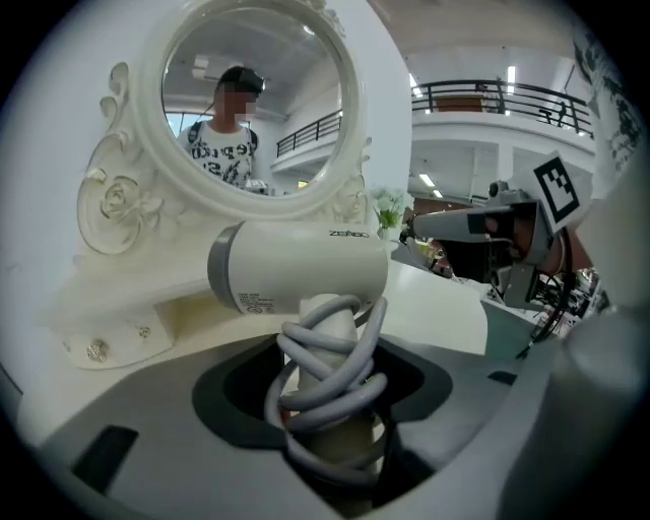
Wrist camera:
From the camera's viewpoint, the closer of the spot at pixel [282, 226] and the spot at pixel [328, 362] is the spot at pixel [328, 362].
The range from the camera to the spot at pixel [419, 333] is 21.8 centimeters.
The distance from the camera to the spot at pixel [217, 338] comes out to 17.7 centimeters.
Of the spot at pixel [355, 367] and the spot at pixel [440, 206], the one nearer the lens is the spot at pixel [355, 367].
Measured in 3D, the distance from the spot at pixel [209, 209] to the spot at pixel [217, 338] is 19.8 centimeters.
